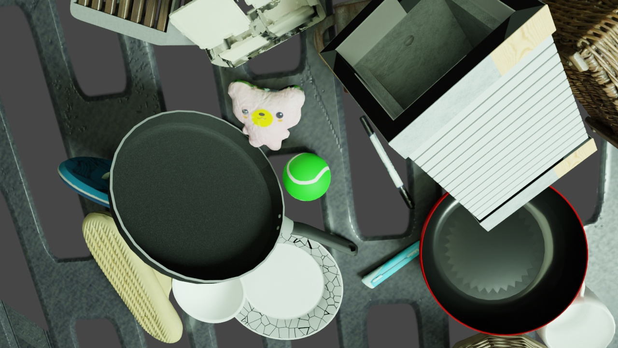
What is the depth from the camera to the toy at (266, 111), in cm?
59.1
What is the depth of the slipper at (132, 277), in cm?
67.0
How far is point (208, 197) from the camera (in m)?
0.564
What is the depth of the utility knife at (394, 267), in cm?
65.0
